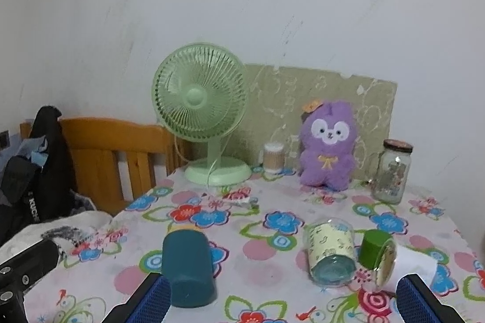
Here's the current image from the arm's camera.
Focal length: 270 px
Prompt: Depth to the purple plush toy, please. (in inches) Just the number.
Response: 25.0

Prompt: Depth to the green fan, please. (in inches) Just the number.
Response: 19.7

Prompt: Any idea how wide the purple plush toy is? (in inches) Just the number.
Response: 4.8

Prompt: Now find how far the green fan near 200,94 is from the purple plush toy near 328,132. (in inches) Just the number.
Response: 12.2

